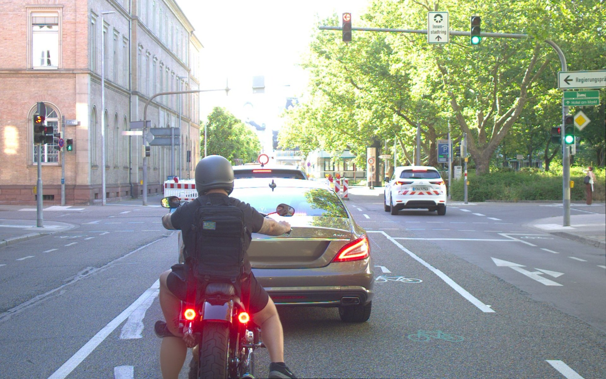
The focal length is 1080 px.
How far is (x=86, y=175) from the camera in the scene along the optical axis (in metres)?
48.4

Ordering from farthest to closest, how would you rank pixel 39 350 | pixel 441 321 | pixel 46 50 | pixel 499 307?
pixel 46 50
pixel 499 307
pixel 441 321
pixel 39 350

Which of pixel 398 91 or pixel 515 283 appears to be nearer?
pixel 515 283

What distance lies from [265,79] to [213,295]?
4577 centimetres

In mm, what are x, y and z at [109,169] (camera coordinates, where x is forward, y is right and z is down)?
(51233, -9091, -766)

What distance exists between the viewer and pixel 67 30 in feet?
159

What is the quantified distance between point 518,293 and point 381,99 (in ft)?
196

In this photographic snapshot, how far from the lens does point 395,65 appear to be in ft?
227

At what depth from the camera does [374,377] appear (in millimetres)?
7988

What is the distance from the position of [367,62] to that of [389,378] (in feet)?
223

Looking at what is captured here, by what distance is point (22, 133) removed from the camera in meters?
48.4

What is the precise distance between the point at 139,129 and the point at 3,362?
5222 cm

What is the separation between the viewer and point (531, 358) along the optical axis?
355 inches

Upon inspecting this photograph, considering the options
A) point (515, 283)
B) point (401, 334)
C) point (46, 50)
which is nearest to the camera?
point (401, 334)

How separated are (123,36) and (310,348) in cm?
4787

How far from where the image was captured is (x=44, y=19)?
48.4 metres

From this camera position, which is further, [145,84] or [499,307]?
[145,84]

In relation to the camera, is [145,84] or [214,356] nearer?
[214,356]

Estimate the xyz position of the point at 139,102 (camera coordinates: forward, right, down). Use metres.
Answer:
(60.42, -9.03, -4.62)

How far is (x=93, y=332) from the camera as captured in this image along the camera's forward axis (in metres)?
10.5

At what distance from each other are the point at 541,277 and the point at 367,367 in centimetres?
810

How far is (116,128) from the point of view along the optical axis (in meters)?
53.9

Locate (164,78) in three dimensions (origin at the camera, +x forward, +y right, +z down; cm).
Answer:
(6988, -879, -689)
